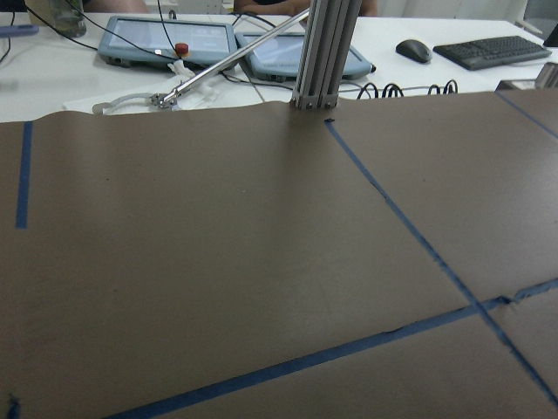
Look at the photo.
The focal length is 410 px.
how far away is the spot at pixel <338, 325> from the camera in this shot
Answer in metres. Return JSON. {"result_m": 0.363}
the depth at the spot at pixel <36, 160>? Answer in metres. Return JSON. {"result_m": 0.464}
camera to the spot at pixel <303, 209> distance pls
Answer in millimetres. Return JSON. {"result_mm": 466}
